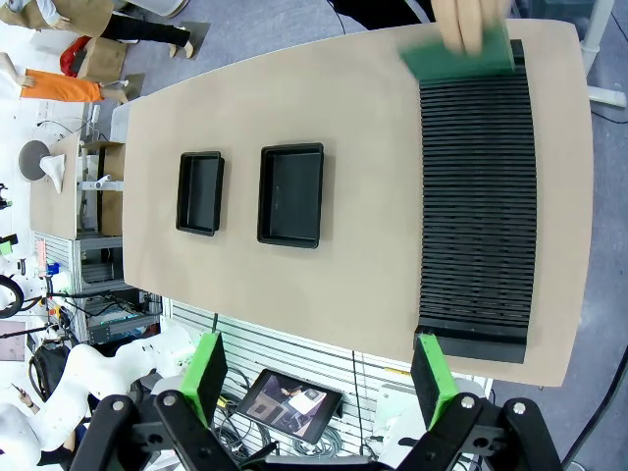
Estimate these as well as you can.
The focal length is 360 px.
Q: What is the distance between the camera and the ESD trays located at (290,194)? Reply in plain English.
A: The depth is 68.0 cm.
Q: Need to know how much deeper the point at (188,269) is than the point at (373,288). Reply in plain English.
A: 25.4 cm behind.
Q: quick check: the point at (408,171) or the point at (520,59) closer to cam? Reply in plain English.
A: Going with the point at (520,59).
Q: distance camera the point at (151,78)
Reply in plain English.
A: Estimated at 233.6 cm.
